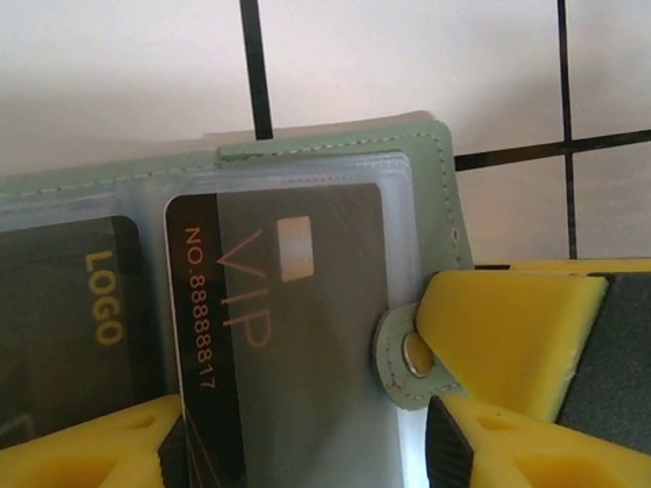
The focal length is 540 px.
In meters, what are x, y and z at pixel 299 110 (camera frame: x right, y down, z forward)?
(-0.005, -0.027, 0.110)

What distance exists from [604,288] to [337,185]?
5.2 cm

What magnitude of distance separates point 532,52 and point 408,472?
0.376ft

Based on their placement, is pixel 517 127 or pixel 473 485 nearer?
pixel 473 485

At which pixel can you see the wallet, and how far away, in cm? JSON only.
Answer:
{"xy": [326, 151], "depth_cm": 11.4}

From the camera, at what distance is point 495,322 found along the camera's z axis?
104 mm

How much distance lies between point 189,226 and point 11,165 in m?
0.029

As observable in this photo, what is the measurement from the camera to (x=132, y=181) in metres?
0.093

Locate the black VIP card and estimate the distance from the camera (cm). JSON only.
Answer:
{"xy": [287, 329], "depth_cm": 10.4}

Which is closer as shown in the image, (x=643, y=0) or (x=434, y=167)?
(x=434, y=167)

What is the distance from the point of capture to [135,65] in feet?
0.299

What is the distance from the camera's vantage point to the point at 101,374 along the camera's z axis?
0.294 ft

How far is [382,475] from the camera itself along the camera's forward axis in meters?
0.123

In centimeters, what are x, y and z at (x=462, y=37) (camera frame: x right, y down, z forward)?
(3.4, -5.2, 13.3)

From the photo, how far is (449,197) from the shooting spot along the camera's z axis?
0.133 m

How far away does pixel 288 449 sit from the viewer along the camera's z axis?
106mm

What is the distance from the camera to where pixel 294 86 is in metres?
0.108

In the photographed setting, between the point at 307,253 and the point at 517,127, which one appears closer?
the point at 307,253

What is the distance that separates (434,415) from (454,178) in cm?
6.4
